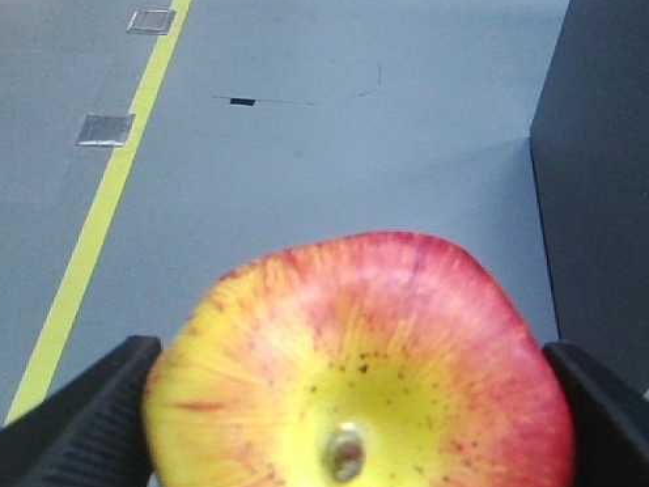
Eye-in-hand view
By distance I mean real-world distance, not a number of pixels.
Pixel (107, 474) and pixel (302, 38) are 1.8 m apart.
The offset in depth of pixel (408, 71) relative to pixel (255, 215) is 0.3 m.
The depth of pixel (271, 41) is 1.8 m.
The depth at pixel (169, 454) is 0.1 m.
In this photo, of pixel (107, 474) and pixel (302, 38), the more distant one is pixel (302, 38).
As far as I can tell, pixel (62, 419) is 0.1 m from the camera.
